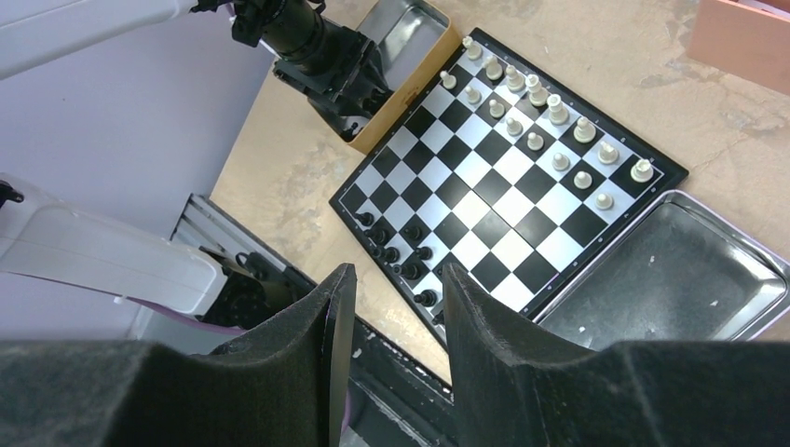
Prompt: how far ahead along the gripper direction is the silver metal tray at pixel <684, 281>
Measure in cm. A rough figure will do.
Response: 10 cm

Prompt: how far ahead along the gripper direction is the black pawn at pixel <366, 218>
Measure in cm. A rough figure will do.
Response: 24 cm

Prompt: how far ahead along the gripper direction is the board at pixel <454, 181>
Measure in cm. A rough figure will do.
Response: 25 cm

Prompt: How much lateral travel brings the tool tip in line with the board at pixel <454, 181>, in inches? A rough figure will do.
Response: right: 2 in

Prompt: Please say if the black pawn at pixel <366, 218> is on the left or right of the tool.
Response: left

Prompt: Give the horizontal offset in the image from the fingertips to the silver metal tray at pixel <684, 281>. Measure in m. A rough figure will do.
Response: right: 0.25 m

